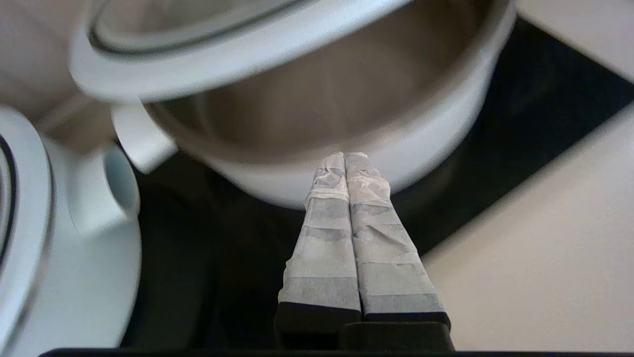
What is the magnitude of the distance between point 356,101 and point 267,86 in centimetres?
10.7

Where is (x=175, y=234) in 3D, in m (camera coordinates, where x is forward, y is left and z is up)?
(0.342, 0.151, -0.056)

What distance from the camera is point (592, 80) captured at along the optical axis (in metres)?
0.288

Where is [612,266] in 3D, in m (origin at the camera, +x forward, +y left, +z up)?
(0.236, -0.217, -0.062)

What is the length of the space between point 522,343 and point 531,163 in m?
0.144

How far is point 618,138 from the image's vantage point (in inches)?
10.46

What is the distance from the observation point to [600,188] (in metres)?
0.256

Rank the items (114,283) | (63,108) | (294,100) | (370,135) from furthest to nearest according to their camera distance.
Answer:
(63,108) → (294,100) → (114,283) → (370,135)

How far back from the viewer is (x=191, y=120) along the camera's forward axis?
31.8cm

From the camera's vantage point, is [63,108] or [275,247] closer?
[275,247]

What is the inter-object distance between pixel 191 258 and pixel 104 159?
122mm

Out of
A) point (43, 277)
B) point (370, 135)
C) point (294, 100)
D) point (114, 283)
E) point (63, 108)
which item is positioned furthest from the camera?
point (63, 108)

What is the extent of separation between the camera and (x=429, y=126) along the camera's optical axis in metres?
0.217

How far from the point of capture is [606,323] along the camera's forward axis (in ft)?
0.737

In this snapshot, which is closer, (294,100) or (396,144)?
(396,144)

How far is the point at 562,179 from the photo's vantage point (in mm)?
266

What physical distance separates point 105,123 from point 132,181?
0.645 feet

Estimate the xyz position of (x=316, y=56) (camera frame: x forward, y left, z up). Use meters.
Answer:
(0.355, 0.001, 0.138)

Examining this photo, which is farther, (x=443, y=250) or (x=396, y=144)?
(x=443, y=250)

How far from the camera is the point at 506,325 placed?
9.41 inches

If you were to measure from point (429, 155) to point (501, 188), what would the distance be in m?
0.073

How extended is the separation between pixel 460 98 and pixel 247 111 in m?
0.225

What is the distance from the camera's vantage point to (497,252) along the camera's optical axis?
0.258 meters
